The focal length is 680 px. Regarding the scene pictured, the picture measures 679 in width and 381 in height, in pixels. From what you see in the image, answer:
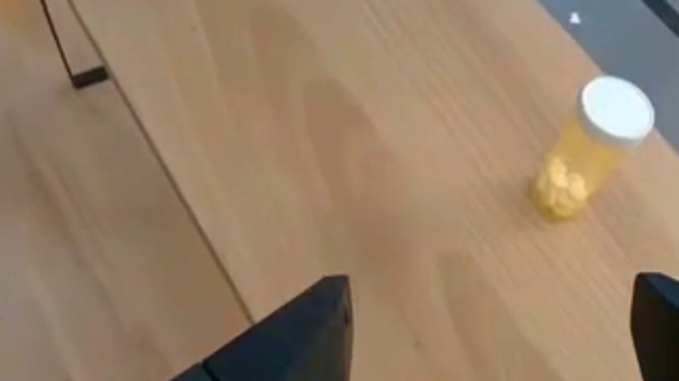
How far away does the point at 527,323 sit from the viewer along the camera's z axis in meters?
0.245

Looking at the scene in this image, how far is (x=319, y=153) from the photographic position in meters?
0.276

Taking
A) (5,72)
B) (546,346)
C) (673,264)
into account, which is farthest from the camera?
(5,72)

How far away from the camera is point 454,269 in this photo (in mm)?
255

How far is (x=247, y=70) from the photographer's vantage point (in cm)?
29.4

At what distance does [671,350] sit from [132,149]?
1.304ft

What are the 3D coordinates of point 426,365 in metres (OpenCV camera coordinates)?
(0.031, 0.061, 0.234)

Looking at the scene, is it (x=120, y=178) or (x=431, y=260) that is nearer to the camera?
(x=431, y=260)

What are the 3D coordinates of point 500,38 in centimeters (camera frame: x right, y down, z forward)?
(7.9, -7.4, 32.4)

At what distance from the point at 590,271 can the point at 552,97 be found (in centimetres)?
9.1

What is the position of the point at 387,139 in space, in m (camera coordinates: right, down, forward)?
(0.021, -0.021, 0.284)

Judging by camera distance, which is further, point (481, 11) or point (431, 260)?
point (481, 11)

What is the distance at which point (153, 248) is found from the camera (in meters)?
0.410

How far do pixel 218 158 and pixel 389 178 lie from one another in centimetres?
6.6

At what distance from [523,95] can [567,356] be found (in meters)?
0.125

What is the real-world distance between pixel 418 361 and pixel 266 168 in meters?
0.094

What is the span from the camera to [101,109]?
456 millimetres

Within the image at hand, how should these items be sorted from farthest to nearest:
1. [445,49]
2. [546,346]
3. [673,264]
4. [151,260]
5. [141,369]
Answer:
[151,260] > [141,369] > [445,49] > [673,264] > [546,346]

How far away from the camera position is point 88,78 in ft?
1.527

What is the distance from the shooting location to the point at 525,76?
0.313 m

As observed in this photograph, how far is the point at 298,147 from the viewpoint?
0.276 meters

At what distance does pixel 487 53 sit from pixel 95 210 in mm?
246

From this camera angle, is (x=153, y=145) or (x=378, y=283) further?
(x=153, y=145)
